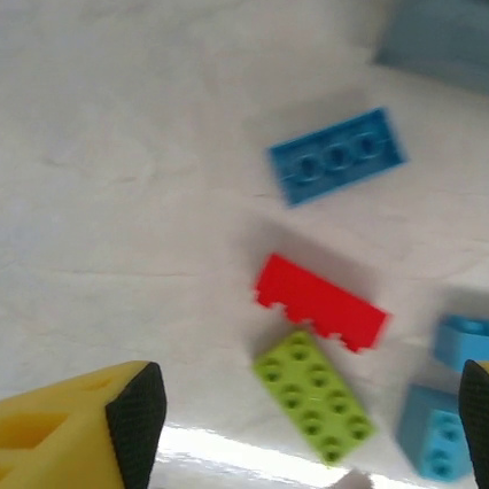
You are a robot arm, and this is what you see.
Along the gripper's pointing direction, would the red lego lie beyond a 25 cm advance? Return JSON.
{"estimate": false}
